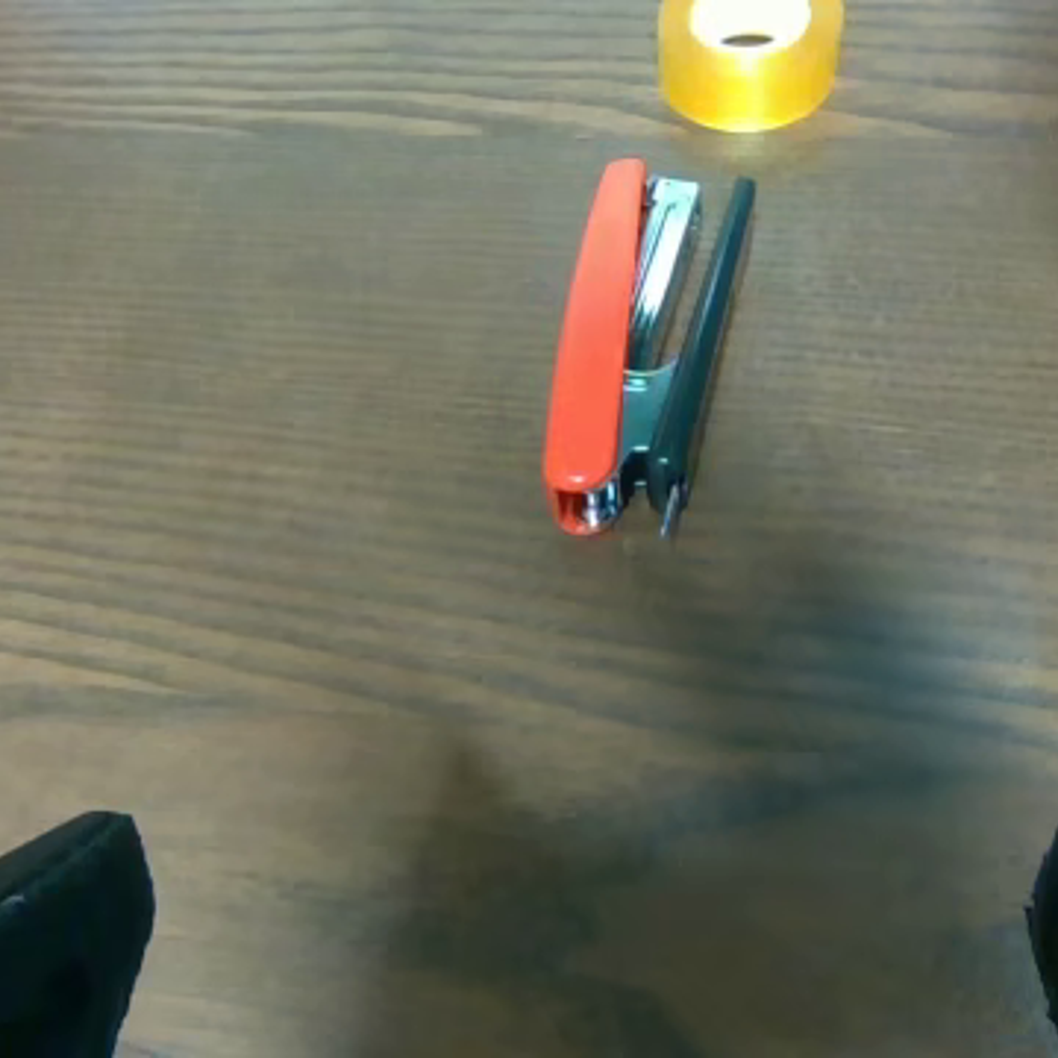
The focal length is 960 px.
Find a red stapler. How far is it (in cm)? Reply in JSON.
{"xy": [633, 354], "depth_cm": 21.3}
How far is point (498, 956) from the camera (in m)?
0.17
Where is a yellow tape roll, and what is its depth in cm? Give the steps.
Pixel: (750, 63)
Opposite edges: (659, 67), (836, 67)
Span in pixels = 836 − 659 = 177 px
Actual span ≈ 5.0 cm
Depth = focal length × actual span ÷ span in pixels = 960 × 5.0 ÷ 177 = 27.1 cm
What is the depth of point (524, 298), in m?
0.25
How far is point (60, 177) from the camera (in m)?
0.30
